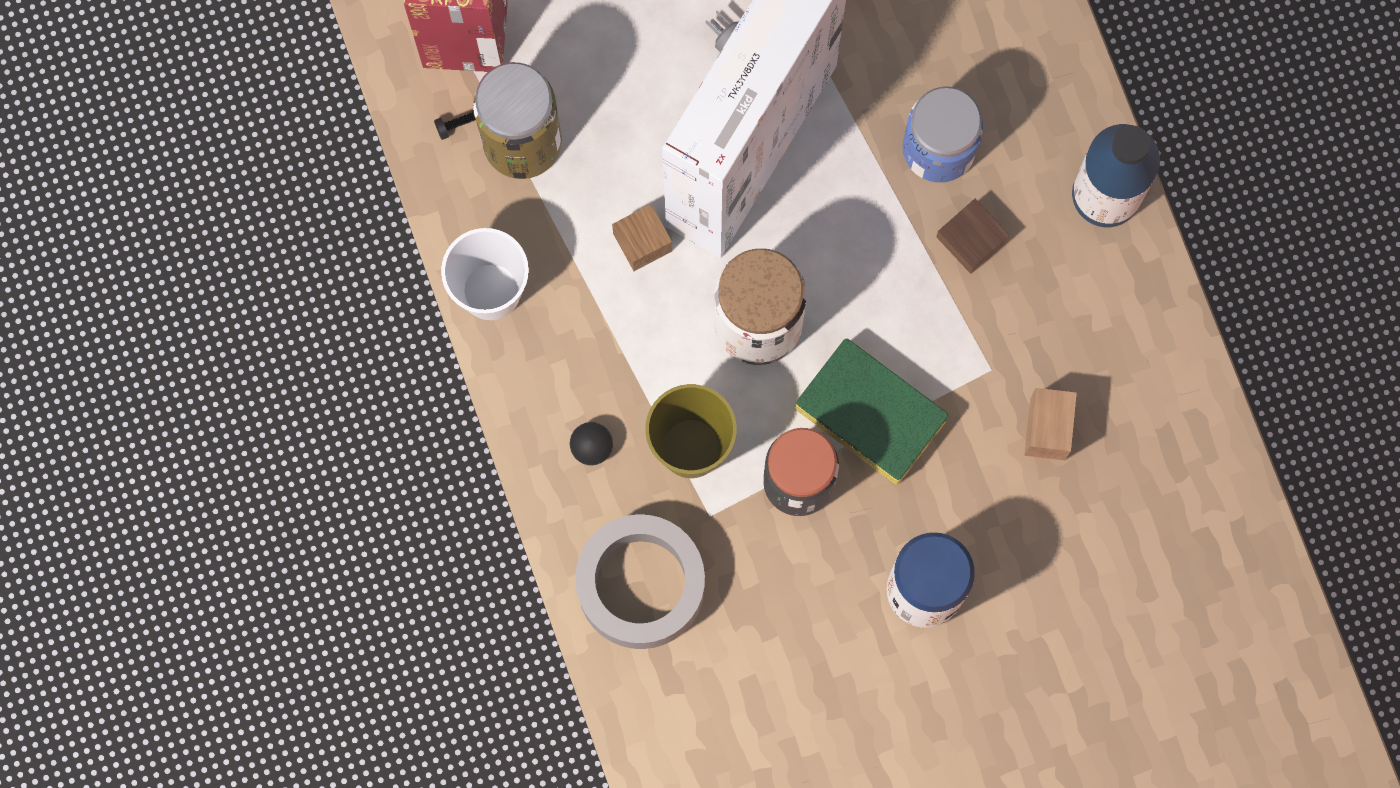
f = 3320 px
depth of the point at <376, 170> (m) = 3.87
the can at <930, 579> z-depth (m) = 2.72
the ball at <591, 443>–the point at <376, 170> distance (m) = 1.13
the point at <52, 697> observed depth (m) = 3.76
range to the ball at <591, 443> (m) = 2.82
3D dist the can at <930, 579> to the jar at <517, 120> (m) = 0.51
the sponge at <871, 411> z distance from camera (m) = 2.83
Euclidean distance the sponge at <871, 411> to the point at <747, 274> (m) = 0.18
